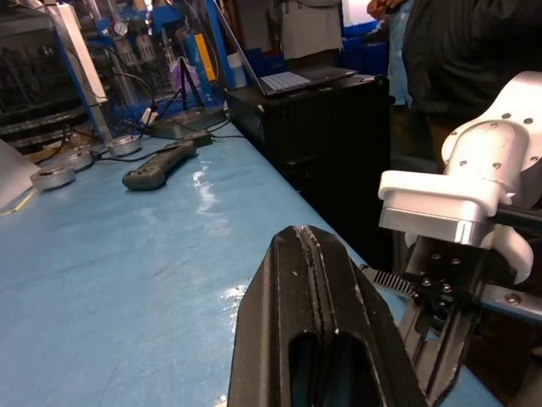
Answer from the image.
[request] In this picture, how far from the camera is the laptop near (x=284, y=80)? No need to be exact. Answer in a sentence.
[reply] The laptop near (x=284, y=80) lies at roughly 33 in from the camera.
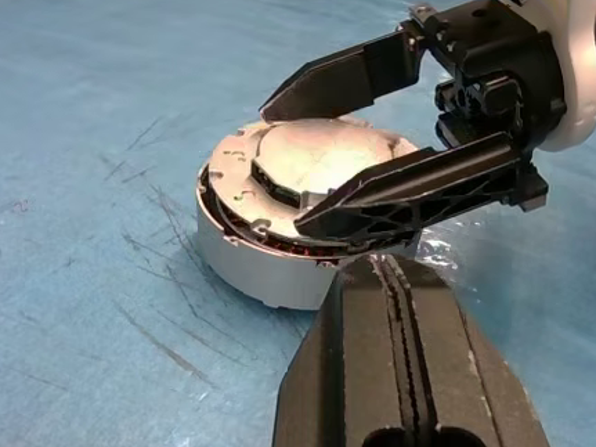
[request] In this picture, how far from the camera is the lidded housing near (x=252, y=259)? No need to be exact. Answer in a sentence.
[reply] The lidded housing near (x=252, y=259) lies at roughly 8 in from the camera.
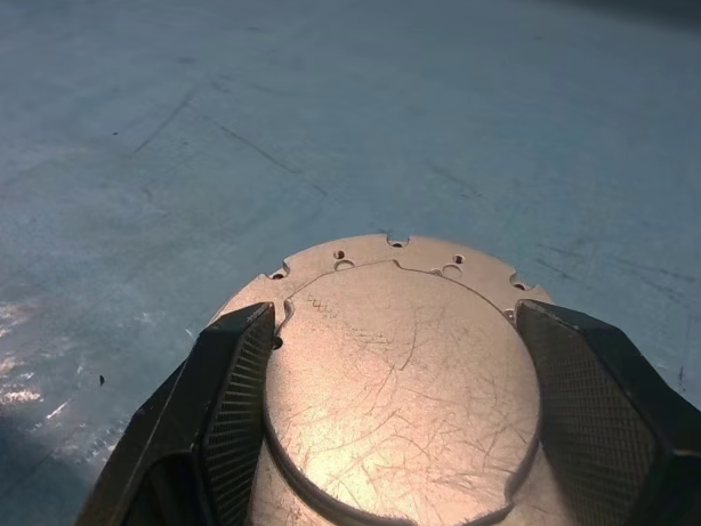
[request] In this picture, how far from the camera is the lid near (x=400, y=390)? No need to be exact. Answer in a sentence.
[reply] The lid near (x=400, y=390) lies at roughly 3 in from the camera.
